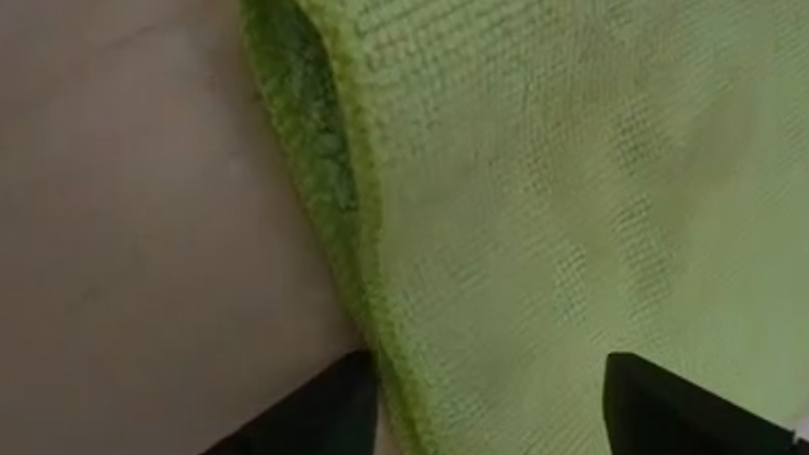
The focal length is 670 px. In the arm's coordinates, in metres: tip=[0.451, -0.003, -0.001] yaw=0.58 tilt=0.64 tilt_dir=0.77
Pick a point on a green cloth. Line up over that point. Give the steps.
Green cloth: at (669, 114)
Going straight down, the gripper lands at: (495, 386)
Error right in the image ≈ 0.037 m
Error up in the image ≈ 0.044 m
Image right, in the arm's axes = (cos(yaw), sin(yaw)) = (cos(0.58), sin(0.58)) = (0.836, 0.548)
Image up, in the arm's axes = (-sin(yaw), cos(yaw)) = (-0.548, 0.836)
Move = error right × image right + error up × image up = 0.037 × (0.836, 0.548) + 0.044 × (-0.548, 0.836) = (0.007, 0.057) m
New position = tip + move = (0.451, -0.003) + (0.007, 0.057) = (0.458, 0.054) m
Distance to move = √(0.007² + 0.057²) = 0.057 m
Lined up before moving (within 0.02 m)? 0.057 ≥ 0.02, so no
